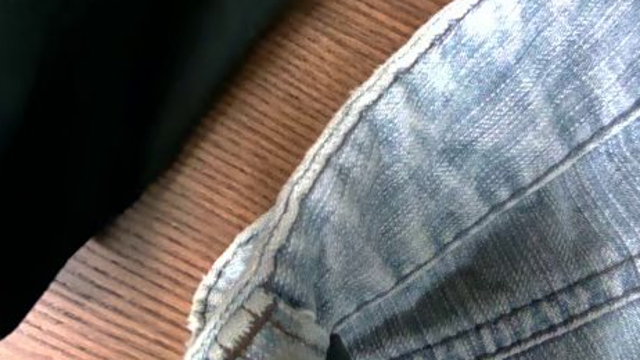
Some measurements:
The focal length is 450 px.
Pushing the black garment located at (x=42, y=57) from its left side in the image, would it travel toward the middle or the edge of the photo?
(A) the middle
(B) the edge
A
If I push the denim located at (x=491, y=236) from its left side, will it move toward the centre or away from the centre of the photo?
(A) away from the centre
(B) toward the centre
A
